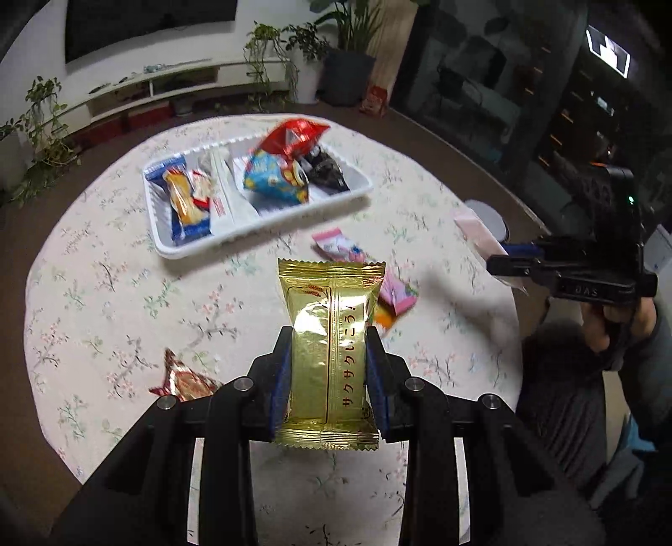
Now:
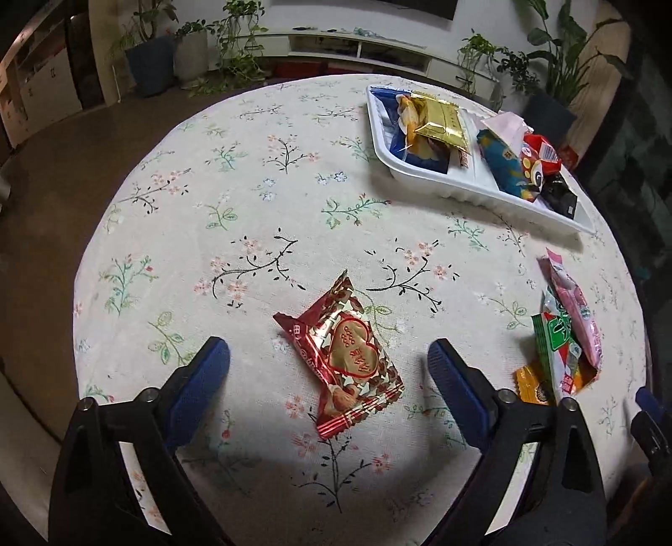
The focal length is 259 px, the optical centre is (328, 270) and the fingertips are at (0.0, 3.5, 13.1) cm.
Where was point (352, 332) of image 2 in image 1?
[185, 379]
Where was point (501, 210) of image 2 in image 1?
[268, 228]
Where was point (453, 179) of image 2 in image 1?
[211, 238]
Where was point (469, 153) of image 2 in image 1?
[222, 203]
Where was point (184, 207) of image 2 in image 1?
[72, 349]
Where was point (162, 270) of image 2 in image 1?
[87, 398]
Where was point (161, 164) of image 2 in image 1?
[40, 323]
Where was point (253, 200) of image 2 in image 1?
[105, 324]
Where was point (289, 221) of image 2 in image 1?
[130, 327]
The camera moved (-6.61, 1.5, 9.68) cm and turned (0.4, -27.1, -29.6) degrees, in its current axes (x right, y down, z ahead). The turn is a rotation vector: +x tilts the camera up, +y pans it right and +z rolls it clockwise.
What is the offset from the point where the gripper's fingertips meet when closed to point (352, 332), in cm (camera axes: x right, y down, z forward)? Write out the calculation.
Same point in image 1: (185, 379)
Lens distortion: too large to triangulate
Depth ≈ 11.8 cm
Right of the camera = (x - centre x) · depth / focal length = (352 - 328) · 11.8 / 259 = 1.1 cm
Down from the camera = (y - centre y) · depth / focal length = (332 - 270) · 11.8 / 259 = 2.8 cm
Offset = (right, down, depth) - fingertips = (1.1, 2.8, 11.8) - (0.0, 3.5, 13.1) = (1.1, -0.7, -1.3) cm
Would closing now pinch that exact spot? yes
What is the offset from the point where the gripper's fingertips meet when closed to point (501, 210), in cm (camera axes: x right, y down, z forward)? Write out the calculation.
Same point in image 1: (268, 228)
Lens distortion: too large to triangulate
Depth ≈ 20.7 cm
Right of the camera ≈ 16.9 cm
Down from the camera ≈ -5.8 cm
Offset = (right, down, depth) - fingertips = (16.9, -5.8, 20.7) - (0.0, 3.5, 13.1) = (16.9, -9.3, 7.6) cm
Would closing now pinch that exact spot? no
